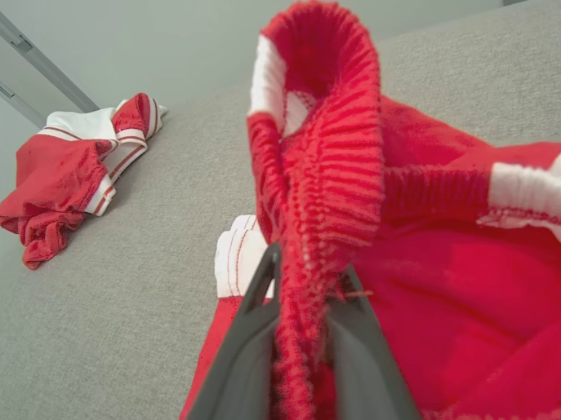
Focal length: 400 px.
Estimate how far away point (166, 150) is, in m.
0.40
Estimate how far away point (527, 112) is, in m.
0.20
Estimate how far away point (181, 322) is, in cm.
24.0
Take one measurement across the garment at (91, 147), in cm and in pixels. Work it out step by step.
Actual size ~ 19.6 cm
Endpoints: (14, 231), (142, 93)
Size in pixels = sqrt((142 - 14)**2 + (231 - 93)**2) = 188 px
